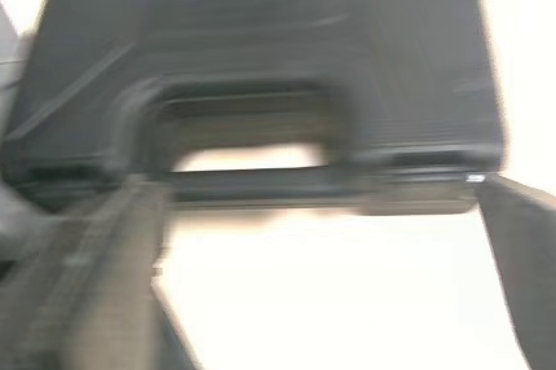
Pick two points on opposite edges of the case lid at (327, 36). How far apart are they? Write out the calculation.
Physical size: about 19.7 cm
Endpoints: (38, 36), (484, 36)
Apparent size = 484 - 38 = 446 px
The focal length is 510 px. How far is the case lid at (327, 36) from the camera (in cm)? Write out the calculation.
Depth = focal length * physical size / apparent size = 510 * 19.7 / 446 = 22.5 cm
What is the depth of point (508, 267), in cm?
8.8
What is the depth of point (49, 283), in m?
0.063
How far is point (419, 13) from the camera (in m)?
0.212
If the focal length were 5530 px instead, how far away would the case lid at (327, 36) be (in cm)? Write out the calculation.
Depth = focal length * physical size / apparent size = 5530 * 19.7 / 446 = 244.3 cm
